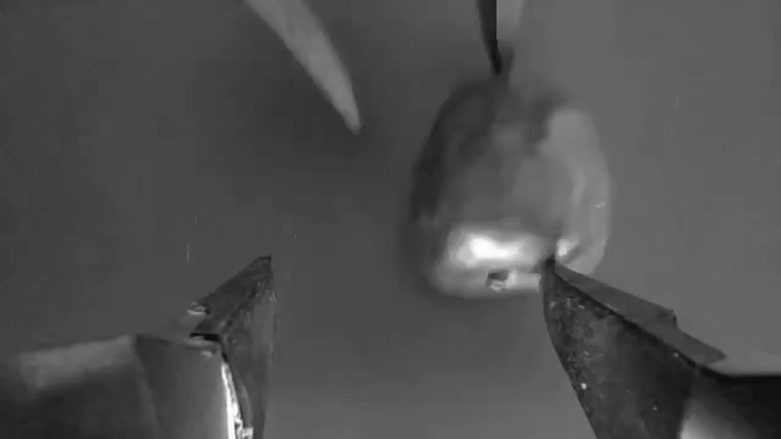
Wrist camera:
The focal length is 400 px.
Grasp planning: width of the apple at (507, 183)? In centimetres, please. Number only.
6.1
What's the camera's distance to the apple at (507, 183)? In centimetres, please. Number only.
11.0
